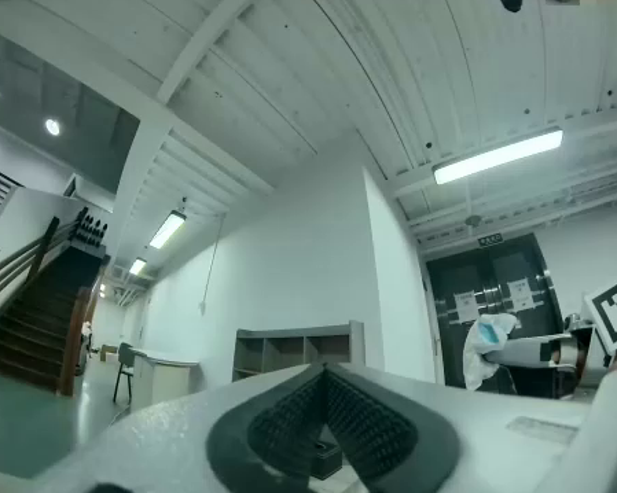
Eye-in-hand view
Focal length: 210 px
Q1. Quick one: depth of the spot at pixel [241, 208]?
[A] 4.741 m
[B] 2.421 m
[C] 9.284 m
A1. [B] 2.421 m

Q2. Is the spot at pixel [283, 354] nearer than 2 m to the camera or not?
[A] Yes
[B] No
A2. [A] Yes

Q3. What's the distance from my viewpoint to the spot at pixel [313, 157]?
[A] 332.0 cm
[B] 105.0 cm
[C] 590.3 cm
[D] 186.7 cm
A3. [D] 186.7 cm

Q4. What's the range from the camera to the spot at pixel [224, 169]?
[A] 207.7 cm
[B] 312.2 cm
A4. [A] 207.7 cm

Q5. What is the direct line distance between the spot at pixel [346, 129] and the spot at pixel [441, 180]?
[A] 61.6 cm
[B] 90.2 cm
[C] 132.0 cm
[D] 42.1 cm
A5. [B] 90.2 cm

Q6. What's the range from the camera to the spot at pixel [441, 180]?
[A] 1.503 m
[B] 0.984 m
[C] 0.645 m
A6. [A] 1.503 m

